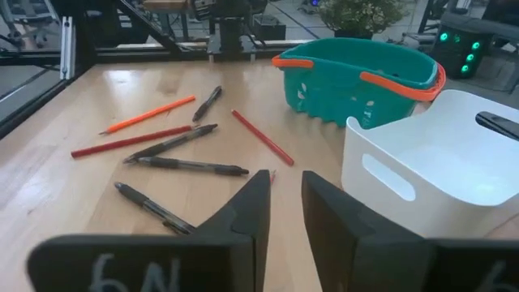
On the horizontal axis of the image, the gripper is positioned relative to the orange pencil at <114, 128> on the right.
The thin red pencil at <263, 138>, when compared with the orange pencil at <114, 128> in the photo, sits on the right.
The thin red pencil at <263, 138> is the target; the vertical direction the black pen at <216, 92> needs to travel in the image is down.
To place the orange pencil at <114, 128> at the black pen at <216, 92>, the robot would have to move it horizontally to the right in the image.
